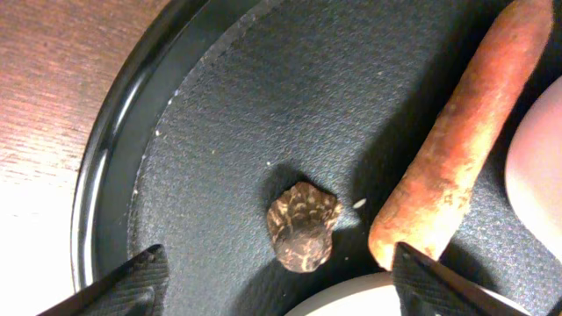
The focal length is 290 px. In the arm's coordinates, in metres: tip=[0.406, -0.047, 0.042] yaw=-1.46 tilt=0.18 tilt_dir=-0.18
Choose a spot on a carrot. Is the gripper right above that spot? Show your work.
Carrot: pixel (418, 219)
Going straight down, the gripper lands at: (276, 207)
Error right in the picture ≈ 0.060 m
Error up in the picture ≈ 0.002 m
Picture right, in the arm's axes = (cos(yaw), sin(yaw)) = (cos(-1.46), sin(-1.46)) = (0.111, -0.994)
Picture up, in the arm's axes = (-sin(yaw), cos(yaw)) = (0.994, 0.111)
Move = error right · picture right + error up · picture up = 0.060 · (0.111, -0.994) + 0.002 · (0.994, 0.111) = (0.009, -0.059) m
Target = tip + move = (0.406, -0.047) + (0.009, -0.059) = (0.415, -0.106) m
Distance to move = √(0.009² + (-0.059)²) = 0.060 m
Lined up (within 0.02 m)? 0.060 ≥ 0.02, so no
